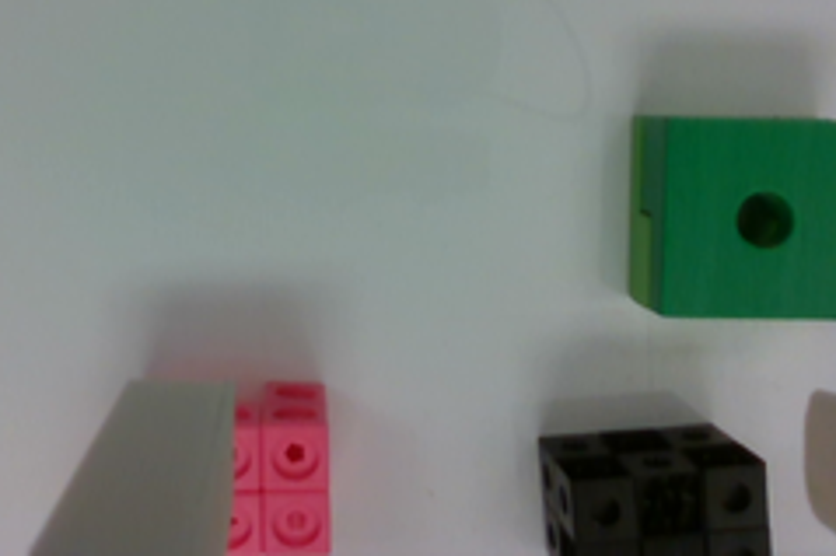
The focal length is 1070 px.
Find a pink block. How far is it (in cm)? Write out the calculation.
Pixel: (292, 417)
Opposite edges: (264, 437), (327, 437)
Size in the image = 327 - 264 = 63 px
True size ≈ 1.8 cm
Distance = focal length · true size / size in the image = 1070 · 1.8 / 63 = 30.6 cm
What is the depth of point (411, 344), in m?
0.34
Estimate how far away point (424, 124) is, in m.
0.34
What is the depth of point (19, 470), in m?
0.35
